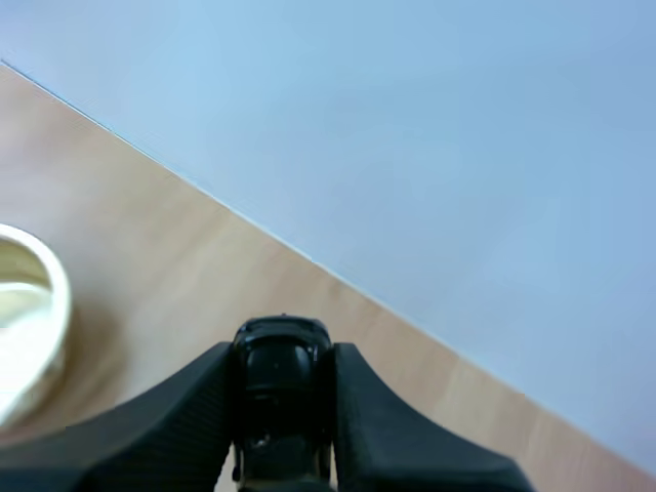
* **the point at (597,251) distance from lens:** 22 centimeters.
* **the point at (320,293) observed depth:** 36 centimeters.
* **z offset the point at (36,323) from the point at (282,35):** 6 centimeters.
* **the point at (132,416) distance to camera:** 7 centimeters.
* **camera range to the point at (535,398):** 34 centimeters.
* **depth at the point at (485,255):** 26 centimeters.
* **est. distance the point at (132,416) to the point at (535,398):** 36 centimeters.
